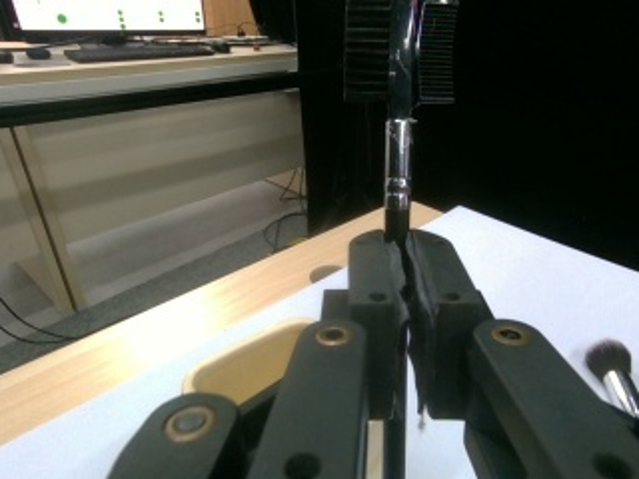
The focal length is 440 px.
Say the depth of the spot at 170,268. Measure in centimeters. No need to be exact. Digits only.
172

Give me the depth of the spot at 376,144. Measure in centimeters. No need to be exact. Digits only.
150

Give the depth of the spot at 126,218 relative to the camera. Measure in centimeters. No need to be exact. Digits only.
147

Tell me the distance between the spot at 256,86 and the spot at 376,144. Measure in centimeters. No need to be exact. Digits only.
49

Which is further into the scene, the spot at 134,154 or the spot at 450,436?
spot at 134,154

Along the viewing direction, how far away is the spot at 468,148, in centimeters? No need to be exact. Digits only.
111

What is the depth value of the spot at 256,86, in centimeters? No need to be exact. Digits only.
117

